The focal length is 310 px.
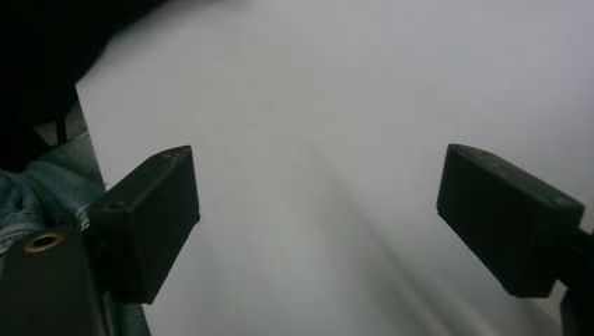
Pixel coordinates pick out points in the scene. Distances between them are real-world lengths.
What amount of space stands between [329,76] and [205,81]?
9.9cm

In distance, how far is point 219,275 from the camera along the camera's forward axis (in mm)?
156

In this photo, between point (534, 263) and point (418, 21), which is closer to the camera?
point (534, 263)

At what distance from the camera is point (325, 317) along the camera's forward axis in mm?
135

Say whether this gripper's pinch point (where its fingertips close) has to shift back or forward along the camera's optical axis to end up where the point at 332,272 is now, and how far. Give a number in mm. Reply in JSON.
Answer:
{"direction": "forward", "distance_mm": 32}

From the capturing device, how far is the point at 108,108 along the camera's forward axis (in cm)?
24.9

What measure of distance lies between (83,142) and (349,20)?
278mm

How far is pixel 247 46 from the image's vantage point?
9.87 inches

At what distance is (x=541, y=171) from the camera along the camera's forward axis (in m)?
0.147

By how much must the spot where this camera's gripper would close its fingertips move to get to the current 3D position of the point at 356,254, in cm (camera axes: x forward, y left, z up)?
(3.4, -2.0, -3.5)

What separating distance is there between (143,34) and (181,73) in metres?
0.090

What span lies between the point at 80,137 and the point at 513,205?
36.6 centimetres

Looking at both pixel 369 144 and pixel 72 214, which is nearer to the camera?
pixel 369 144

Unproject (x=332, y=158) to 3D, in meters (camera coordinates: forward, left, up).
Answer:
(0.177, -0.021, 0.005)

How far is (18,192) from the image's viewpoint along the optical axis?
239mm

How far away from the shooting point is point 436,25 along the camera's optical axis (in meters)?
0.216

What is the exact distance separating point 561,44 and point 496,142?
8.7 cm

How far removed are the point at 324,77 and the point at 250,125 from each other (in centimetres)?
6.2

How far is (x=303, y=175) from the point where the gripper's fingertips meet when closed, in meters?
0.063

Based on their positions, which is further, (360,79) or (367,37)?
(367,37)

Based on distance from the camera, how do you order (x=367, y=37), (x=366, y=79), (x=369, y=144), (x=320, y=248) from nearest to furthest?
(x=320, y=248), (x=369, y=144), (x=366, y=79), (x=367, y=37)

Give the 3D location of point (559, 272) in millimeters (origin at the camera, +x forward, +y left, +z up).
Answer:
(69, -60, -24)

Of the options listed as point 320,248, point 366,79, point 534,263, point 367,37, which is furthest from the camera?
point 367,37

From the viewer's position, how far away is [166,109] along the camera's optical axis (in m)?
0.233

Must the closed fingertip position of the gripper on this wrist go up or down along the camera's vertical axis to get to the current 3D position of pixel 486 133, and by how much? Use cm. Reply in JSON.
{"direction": "up", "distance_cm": 2.5}

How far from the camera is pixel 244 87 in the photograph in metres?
0.226

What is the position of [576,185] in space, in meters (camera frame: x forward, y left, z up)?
(0.140, -0.130, -0.008)
